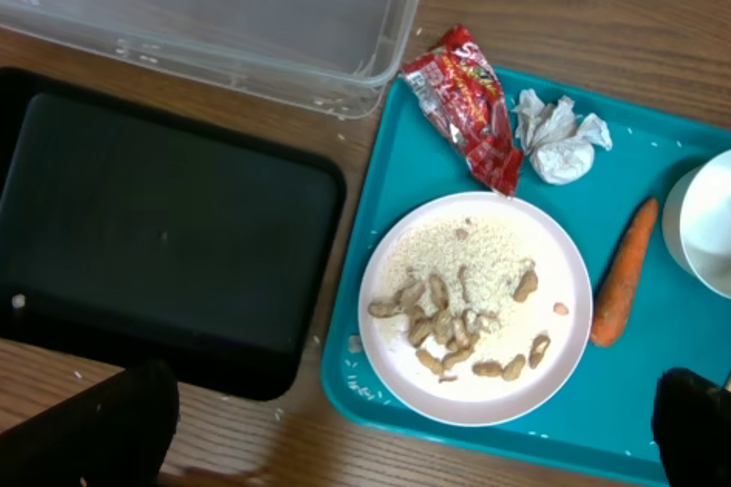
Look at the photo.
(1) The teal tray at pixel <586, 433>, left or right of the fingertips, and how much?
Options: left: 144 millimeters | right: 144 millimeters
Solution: right: 144 millimeters
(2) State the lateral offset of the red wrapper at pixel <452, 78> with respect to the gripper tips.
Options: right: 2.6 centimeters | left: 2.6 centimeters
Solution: right: 2.6 centimeters
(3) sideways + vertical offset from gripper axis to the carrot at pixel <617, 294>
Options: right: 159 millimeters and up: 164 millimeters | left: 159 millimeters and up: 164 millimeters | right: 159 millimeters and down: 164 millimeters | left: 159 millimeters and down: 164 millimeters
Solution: right: 159 millimeters and down: 164 millimeters
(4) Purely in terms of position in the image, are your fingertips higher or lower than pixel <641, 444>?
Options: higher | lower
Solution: higher
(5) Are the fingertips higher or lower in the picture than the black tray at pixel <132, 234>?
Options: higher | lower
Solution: lower
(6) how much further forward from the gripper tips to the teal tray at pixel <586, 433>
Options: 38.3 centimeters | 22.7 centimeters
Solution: 22.7 centimeters
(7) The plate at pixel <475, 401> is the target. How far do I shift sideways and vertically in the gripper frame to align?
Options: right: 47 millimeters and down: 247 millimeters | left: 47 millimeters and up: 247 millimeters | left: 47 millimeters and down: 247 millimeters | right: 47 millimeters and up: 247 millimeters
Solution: right: 47 millimeters and down: 247 millimeters
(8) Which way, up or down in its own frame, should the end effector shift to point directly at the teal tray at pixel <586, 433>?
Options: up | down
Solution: down
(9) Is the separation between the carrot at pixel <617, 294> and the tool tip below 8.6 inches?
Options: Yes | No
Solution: No
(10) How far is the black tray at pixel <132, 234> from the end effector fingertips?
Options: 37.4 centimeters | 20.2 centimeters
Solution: 37.4 centimeters
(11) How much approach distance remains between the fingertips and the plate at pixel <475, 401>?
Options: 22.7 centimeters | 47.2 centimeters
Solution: 22.7 centimeters
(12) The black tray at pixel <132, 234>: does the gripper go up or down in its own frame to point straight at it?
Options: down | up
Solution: down
